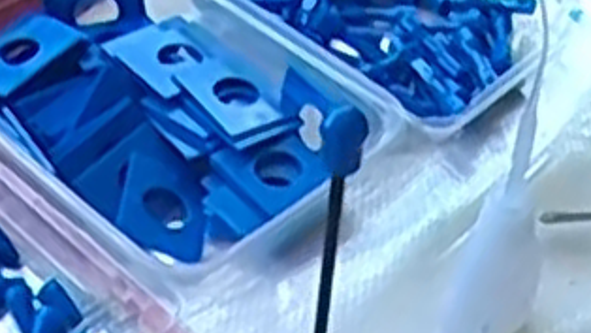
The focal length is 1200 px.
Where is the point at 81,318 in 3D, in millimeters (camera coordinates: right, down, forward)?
(-71, 51, 408)

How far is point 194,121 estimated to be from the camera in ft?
1.485

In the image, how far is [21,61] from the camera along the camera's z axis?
0.471m

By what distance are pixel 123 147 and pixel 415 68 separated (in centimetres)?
12.1

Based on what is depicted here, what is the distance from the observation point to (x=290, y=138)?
0.454 metres

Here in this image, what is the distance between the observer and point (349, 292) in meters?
0.419

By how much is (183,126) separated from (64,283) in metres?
0.073

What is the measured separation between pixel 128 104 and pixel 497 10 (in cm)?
16.4

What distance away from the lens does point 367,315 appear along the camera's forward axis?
1.346 feet

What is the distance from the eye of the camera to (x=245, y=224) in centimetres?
42.7

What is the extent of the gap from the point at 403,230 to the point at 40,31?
164mm

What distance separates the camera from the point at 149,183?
0.438m

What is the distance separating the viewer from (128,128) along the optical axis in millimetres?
449

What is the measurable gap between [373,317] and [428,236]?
4.1 centimetres

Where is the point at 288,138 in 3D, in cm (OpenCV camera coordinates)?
(-0.2, -1.1, 45.3)

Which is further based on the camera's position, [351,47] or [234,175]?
[351,47]

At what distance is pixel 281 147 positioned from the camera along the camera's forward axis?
447mm

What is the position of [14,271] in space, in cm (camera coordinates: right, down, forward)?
(-9.8, 3.7, 42.7)
